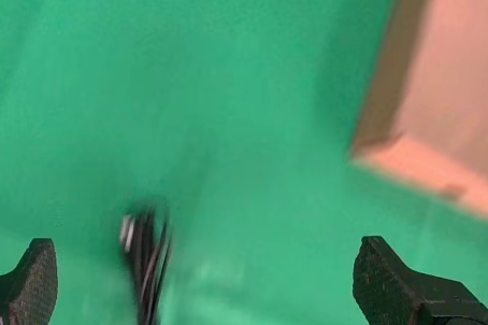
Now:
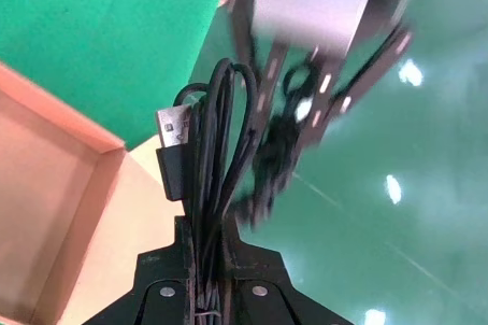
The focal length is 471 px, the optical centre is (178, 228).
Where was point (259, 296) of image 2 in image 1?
on the gripper
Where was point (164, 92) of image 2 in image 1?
out of view
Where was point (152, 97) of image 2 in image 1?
out of view
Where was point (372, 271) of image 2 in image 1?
out of view
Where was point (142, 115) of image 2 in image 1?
out of view
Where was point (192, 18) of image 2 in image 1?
out of view
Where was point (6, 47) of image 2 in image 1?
out of view
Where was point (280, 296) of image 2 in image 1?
on the gripper
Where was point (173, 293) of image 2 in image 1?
on the gripper
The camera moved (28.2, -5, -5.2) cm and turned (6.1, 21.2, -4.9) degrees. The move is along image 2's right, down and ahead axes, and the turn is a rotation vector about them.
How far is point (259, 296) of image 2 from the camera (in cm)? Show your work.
Same point in image 1: it moves with the camera, so can't triangulate
Estimated depth ≈ 11.2 cm
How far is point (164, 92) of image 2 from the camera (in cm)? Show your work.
Same point in image 1: out of view, so can't triangulate
Estimated depth ≈ 65.4 cm
